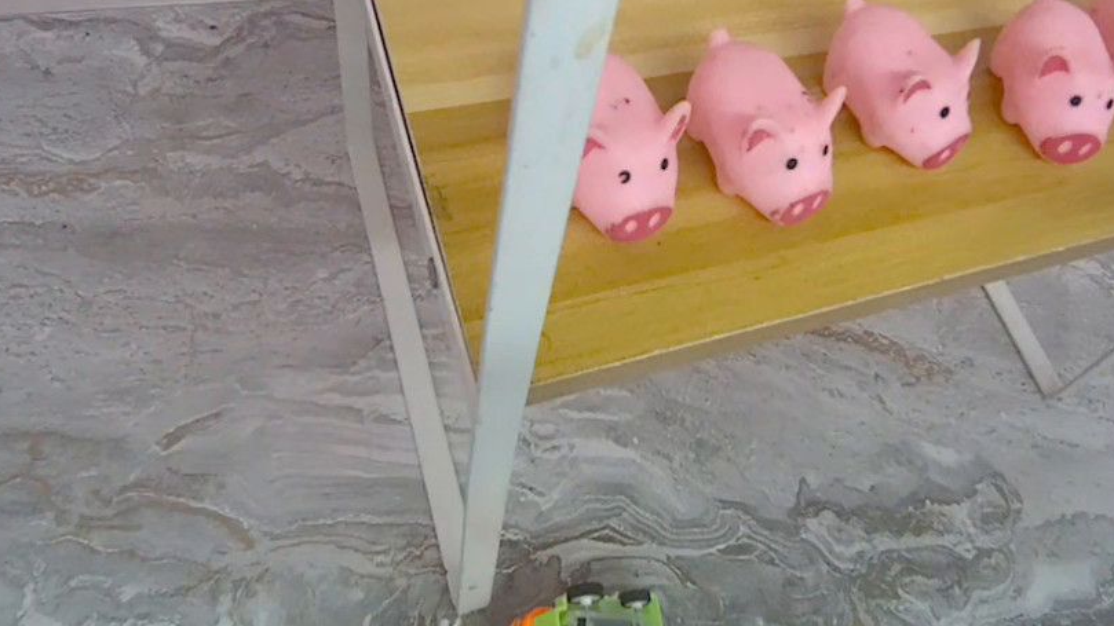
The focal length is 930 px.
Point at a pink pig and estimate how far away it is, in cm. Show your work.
Pixel: (904, 84)
Opposite edges: (827, 59), (967, 109)
Span in the image = √((967 − 827)² + (109 − 59)²) = 149 px
Actual span ≈ 4.0 cm
Distance = focal length × actual span ÷ span in the image = 930 × 4.0 ÷ 149 = 25.0 cm
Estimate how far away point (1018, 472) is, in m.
0.411
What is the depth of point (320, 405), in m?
0.367
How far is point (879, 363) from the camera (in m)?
0.428
